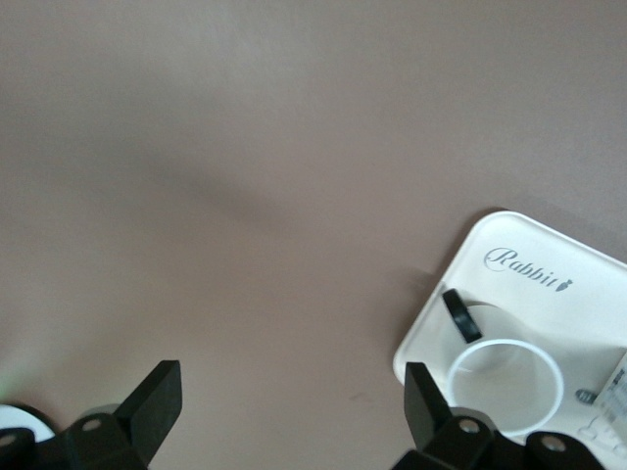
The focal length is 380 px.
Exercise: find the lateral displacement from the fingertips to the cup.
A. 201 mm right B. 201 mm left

A.

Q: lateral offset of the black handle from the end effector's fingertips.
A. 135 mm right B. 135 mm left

A.

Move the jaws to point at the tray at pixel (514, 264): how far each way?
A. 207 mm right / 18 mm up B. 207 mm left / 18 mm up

A.

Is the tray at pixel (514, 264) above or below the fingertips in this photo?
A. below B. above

B.

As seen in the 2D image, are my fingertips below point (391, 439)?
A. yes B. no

B.

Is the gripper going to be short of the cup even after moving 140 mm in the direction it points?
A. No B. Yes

B.

